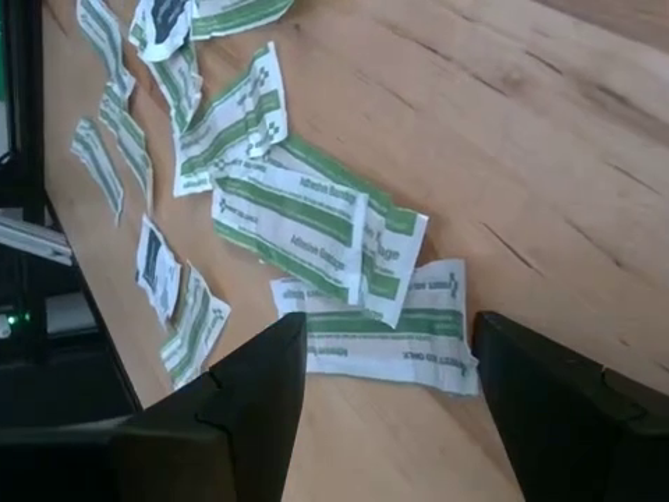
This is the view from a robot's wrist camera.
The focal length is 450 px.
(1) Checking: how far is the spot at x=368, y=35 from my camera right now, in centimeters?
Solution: 12.4 cm
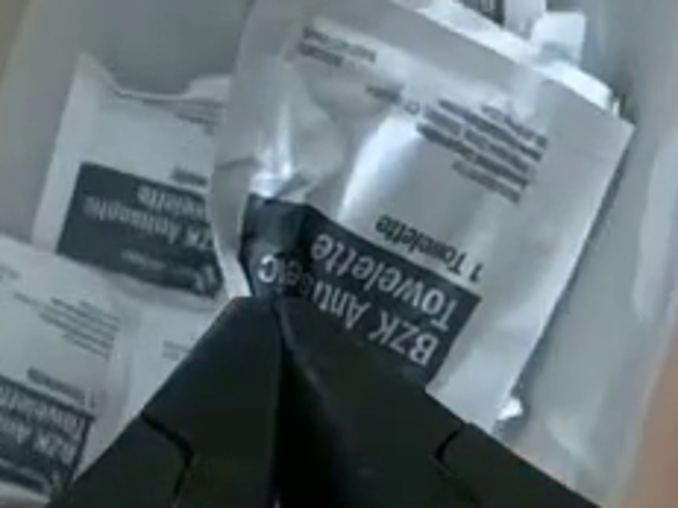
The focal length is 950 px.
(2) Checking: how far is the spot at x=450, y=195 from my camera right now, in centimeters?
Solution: 17.8 cm
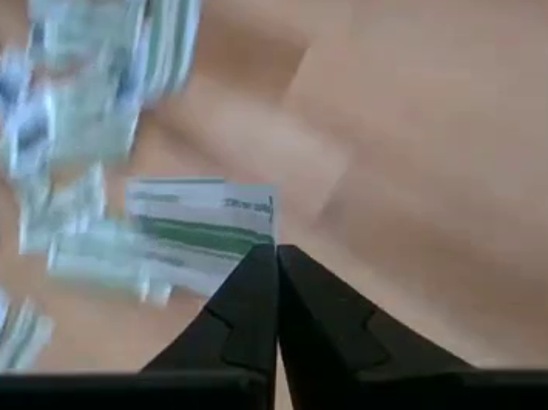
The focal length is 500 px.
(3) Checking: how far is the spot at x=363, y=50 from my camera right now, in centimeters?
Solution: 24.4 cm
